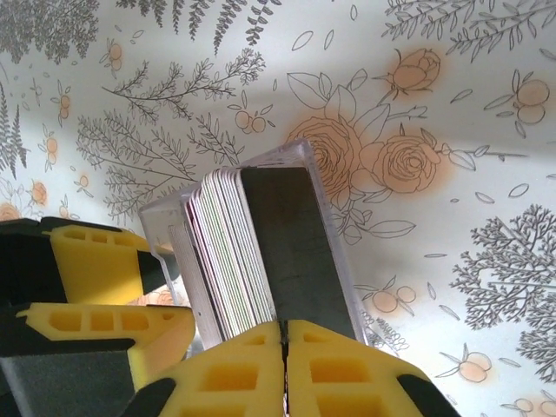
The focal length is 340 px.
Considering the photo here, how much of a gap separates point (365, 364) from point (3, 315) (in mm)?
117

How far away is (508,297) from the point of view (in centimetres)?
14.3

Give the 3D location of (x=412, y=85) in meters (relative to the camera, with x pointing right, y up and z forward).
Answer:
(0.057, 0.053, 0.147)

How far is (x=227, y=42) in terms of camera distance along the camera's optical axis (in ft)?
0.596

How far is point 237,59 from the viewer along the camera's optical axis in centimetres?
18.0

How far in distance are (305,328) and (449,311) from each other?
101 millimetres

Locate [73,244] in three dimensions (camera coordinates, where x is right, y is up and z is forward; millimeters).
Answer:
(-102, -18, 165)

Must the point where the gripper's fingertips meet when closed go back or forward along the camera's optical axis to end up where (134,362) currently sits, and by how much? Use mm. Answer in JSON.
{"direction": "forward", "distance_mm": 24}

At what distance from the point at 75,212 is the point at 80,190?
0.062 feet

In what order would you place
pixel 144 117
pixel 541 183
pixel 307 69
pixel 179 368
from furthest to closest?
pixel 144 117
pixel 307 69
pixel 541 183
pixel 179 368

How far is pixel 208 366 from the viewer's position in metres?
0.067

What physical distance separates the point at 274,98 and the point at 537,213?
127mm

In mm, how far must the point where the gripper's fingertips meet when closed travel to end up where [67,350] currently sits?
71

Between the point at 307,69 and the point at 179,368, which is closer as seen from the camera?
the point at 179,368

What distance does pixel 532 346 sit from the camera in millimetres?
141

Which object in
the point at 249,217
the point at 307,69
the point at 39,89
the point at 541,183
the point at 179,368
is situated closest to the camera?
the point at 179,368

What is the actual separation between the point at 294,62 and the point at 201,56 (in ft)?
0.186

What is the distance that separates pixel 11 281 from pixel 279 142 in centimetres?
14.5

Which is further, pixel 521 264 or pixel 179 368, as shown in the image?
pixel 521 264

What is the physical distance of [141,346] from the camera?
0.392ft

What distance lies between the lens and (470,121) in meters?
0.139

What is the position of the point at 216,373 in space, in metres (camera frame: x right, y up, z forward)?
(-0.013, -0.034, 0.069)

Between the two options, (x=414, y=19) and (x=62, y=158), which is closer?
(x=414, y=19)

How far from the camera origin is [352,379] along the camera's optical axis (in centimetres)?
7.1

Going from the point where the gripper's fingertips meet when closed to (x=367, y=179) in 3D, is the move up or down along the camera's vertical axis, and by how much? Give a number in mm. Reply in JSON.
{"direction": "up", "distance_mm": 49}

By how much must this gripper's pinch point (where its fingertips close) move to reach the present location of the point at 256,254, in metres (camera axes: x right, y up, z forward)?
(-0.008, 0.022, 0.005)

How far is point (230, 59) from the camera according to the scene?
182 millimetres
